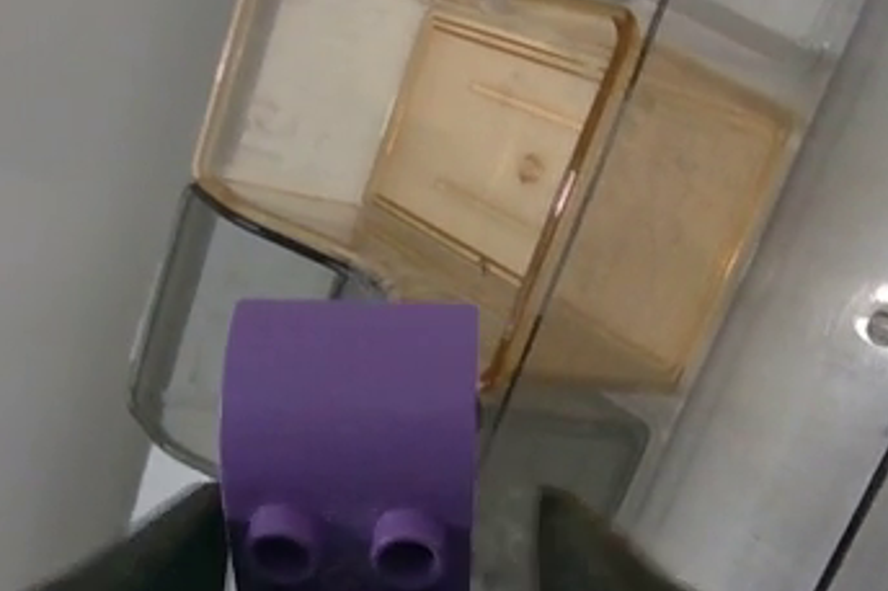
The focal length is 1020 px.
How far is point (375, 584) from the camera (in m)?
0.135
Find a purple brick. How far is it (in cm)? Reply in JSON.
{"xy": [349, 401], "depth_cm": 12.7}
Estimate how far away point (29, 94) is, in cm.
42.9
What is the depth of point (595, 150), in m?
0.191
